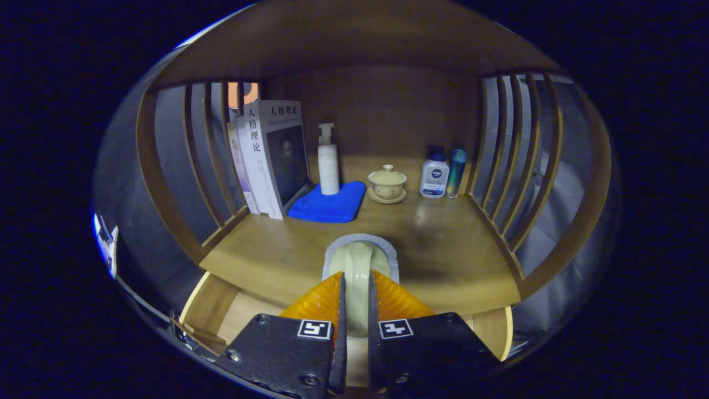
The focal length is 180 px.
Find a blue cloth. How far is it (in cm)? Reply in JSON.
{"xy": [316, 206], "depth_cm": 35.9}
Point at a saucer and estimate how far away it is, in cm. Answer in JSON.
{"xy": [370, 192], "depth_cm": 41.7}
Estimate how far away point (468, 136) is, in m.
0.351
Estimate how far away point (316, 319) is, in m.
0.072
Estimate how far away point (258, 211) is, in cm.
35.8
